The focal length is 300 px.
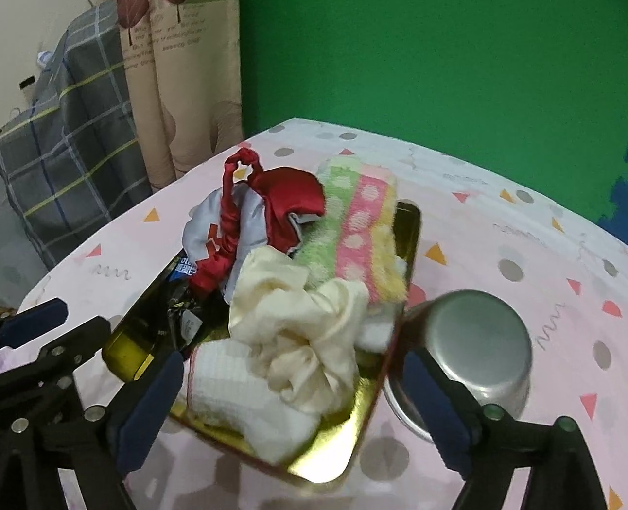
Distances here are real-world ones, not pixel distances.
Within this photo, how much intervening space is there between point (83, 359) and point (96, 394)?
108mm

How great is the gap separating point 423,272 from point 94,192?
0.709 meters

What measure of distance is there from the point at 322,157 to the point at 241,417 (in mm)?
386

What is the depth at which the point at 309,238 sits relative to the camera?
0.583ft

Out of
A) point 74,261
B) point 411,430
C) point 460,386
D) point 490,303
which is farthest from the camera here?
point 74,261

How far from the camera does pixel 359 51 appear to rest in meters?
0.442

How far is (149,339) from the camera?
20.5 cm

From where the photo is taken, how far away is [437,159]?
17.19 inches

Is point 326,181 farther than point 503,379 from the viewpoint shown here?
Yes

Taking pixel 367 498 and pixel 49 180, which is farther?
pixel 49 180

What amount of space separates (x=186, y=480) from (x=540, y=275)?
0.372m

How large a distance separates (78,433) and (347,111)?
59.2 centimetres

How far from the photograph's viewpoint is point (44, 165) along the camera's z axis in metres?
0.474

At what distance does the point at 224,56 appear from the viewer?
1.593 ft

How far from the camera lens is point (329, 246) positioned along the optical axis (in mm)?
175

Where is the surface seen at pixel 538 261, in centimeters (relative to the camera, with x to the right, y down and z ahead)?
(25.8, 0.4, 27.2)

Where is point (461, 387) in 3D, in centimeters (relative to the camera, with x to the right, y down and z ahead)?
(4.7, 4.1, 7.9)

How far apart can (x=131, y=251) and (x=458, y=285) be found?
35.2 centimetres

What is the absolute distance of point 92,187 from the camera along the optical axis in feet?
1.818

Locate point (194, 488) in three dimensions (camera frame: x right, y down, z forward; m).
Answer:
(-0.075, 0.151, 0.138)

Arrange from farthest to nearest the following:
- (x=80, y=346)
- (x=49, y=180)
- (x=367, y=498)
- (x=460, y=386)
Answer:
(x=49, y=180) > (x=367, y=498) > (x=80, y=346) > (x=460, y=386)

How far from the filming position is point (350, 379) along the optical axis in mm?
146

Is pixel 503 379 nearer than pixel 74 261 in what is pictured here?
Yes
